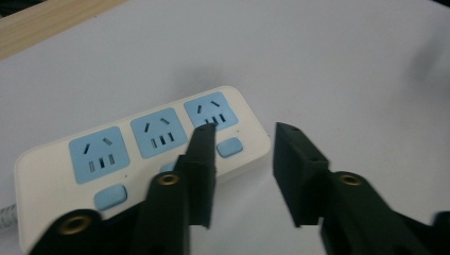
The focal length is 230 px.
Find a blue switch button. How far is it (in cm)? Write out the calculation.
Location: (109, 197)
Opposite edges: (106, 188), (114, 205)
Span in the image = sqrt((114 - 106)^2 + (205 - 188)^2) = 19 px
True span ≈ 1.2 cm
Distance from the camera = focal length * true span / span in the image = 230 * 1.2 / 19 = 14.5 cm
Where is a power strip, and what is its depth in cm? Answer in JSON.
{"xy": [89, 171], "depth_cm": 14.9}
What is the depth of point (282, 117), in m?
0.225
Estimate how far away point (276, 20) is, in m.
0.301
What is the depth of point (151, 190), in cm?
6.6
